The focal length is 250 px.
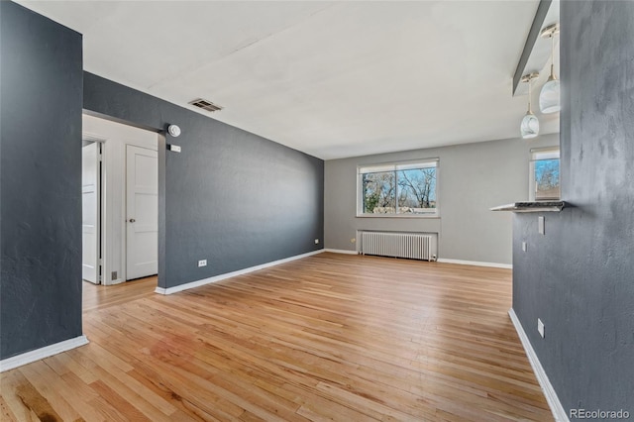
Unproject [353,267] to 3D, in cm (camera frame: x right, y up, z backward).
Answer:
(73, -116, -517)

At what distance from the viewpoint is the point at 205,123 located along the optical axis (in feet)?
13.2

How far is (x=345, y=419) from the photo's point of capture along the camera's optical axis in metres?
1.38

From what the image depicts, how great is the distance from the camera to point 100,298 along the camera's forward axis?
3.30 meters

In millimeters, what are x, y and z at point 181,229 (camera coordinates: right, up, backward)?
(-1960, -266, -3695)

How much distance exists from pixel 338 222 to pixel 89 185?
530cm

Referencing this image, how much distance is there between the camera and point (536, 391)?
159 cm

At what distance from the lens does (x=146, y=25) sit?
2.11m

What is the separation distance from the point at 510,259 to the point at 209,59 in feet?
20.1

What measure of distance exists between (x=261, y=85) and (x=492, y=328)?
11.8ft

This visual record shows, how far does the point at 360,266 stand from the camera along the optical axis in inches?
207

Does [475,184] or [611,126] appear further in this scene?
[475,184]

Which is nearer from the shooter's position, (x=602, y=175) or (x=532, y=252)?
(x=602, y=175)

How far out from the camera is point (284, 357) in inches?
78.5

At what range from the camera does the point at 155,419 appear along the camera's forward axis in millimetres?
1385

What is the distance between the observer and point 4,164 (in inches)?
72.2

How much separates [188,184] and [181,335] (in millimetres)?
2219

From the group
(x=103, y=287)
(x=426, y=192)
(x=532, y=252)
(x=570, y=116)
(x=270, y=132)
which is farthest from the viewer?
(x=426, y=192)

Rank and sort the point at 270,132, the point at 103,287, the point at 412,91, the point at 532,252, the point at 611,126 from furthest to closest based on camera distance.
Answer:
the point at 270,132, the point at 103,287, the point at 412,91, the point at 532,252, the point at 611,126

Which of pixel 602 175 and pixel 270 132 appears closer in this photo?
pixel 602 175

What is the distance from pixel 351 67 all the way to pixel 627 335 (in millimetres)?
2712

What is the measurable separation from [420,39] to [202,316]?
11.3 ft

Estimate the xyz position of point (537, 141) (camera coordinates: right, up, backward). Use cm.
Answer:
(429, 136, -496)
